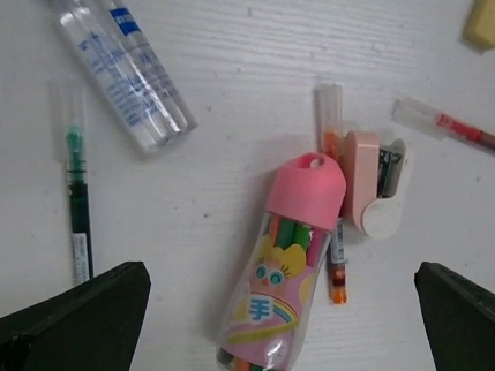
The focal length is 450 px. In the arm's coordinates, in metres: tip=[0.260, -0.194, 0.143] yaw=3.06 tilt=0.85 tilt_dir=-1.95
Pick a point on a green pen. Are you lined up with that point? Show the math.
Green pen: pixel (67, 93)
Where the gripper would land if lowered vertically: (222, 231)
Gap right in the image ≈ -0.081 m
Gap up in the image ≈ 0.077 m
Image right, in the arm's axes = (cos(yaw), sin(yaw)) = (cos(3.06), sin(3.06)) = (-0.997, 0.082)
Image up, in the arm's axes = (-sin(yaw), cos(yaw)) = (-0.082, -0.997)
Move = gap right × image right + gap up × image up = -0.081 × (-0.997, 0.082) + 0.077 × (-0.082, -0.997) = (0.074, -0.083) m
New position = tip + move = (0.260, -0.194) + (0.074, -0.083) = (0.334, -0.277) m
Distance to move = √(0.074² + (-0.083)²) = 0.111 m
Lined up (within 0.02 m)? 0.111 ≥ 0.02, so no
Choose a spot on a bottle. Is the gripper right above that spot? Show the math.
Bottle: pixel (100, 30)
Where the gripper would land if lowered vertically: (222, 231)
Gap right in the image ≈ -0.061 m
Gap up in the image ≈ 0.103 m
Image right, in the arm's axes = (cos(yaw), sin(yaw)) = (cos(3.06), sin(3.06)) = (-0.997, 0.082)
Image up, in the arm's axes = (-sin(yaw), cos(yaw)) = (-0.082, -0.997)
Move = gap right × image right + gap up × image up = -0.061 × (-0.997, 0.082) + 0.103 × (-0.082, -0.997) = (0.052, -0.108) m
New position = tip + move = (0.260, -0.194) + (0.052, -0.108) = (0.312, -0.302) m
Distance to move = √(0.052² + (-0.108)²) = 0.120 m
Lined up (within 0.02 m)? 0.120 ≥ 0.02, so no
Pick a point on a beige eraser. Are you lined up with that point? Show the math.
Beige eraser: pixel (485, 25)
Where the gripper would land if lowered vertically: (222, 231)
Gap right in the image ≈ 0.174 m
Gap up in the image ≈ 0.133 m
Image right, in the arm's axes = (cos(yaw), sin(yaw)) = (cos(3.06), sin(3.06)) = (-0.997, 0.082)
Image up, in the arm's axes = (-sin(yaw), cos(yaw)) = (-0.082, -0.997)
Move = gap right × image right + gap up × image up = 0.174 × (-0.997, 0.082) + 0.133 × (-0.082, -0.997) = (-0.184, -0.118) m
New position = tip + move = (0.260, -0.194) + (-0.184, -0.118) = (0.076, -0.312) m
Distance to move = √((-0.184)² + (-0.118)²) = 0.219 m
Lined up (within 0.02 m)? 0.219 ≥ 0.02, so no
